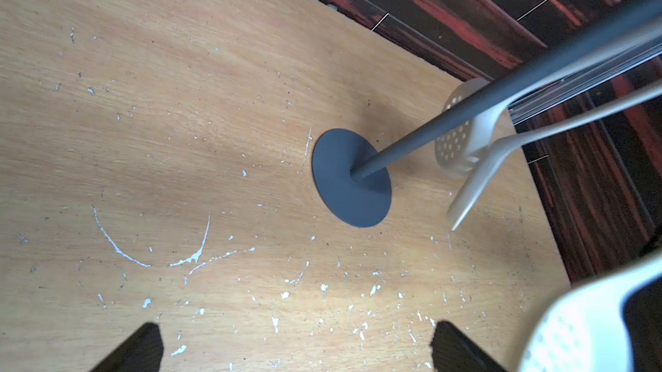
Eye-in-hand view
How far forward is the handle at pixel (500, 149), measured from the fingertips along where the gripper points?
7.0in.
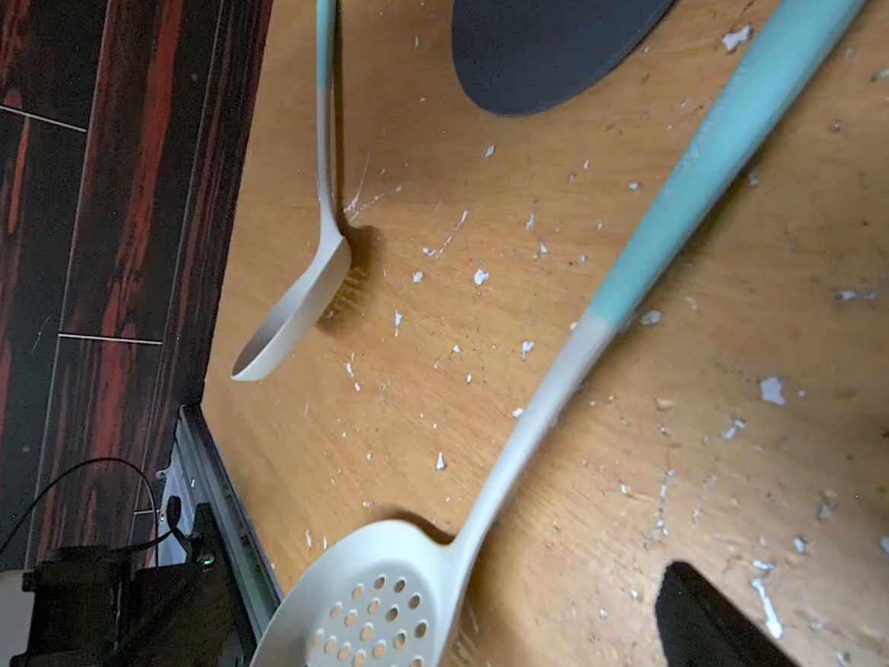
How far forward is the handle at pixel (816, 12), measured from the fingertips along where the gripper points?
2.8in.
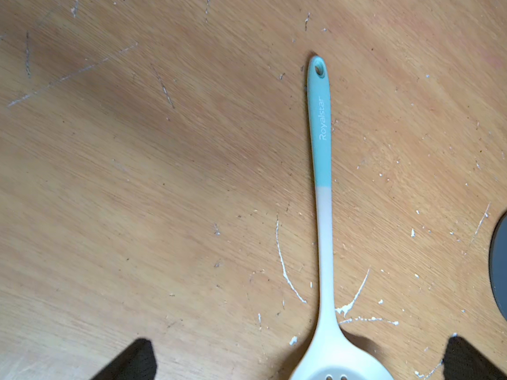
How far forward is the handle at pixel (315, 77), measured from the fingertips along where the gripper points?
7.9in.
